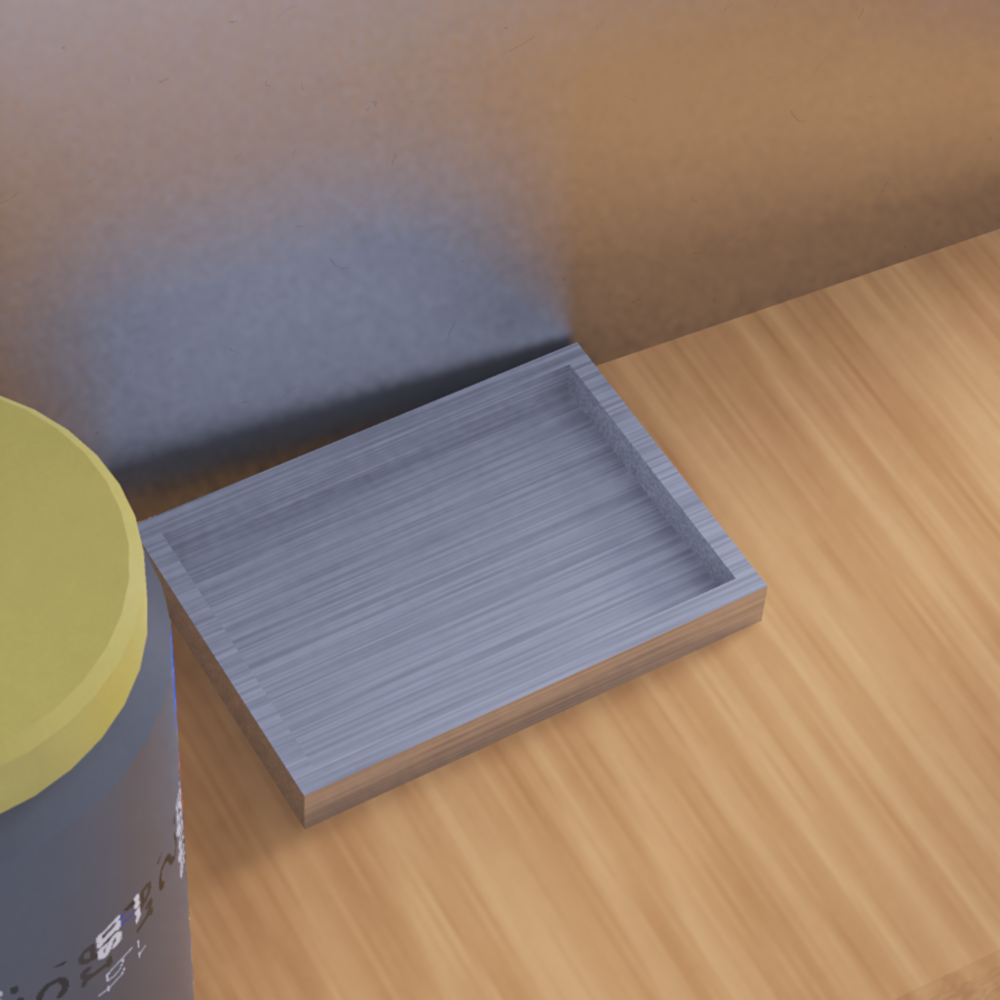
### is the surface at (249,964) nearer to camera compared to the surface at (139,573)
No

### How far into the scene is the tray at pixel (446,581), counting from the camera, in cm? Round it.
63

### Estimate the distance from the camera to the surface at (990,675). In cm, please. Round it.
62

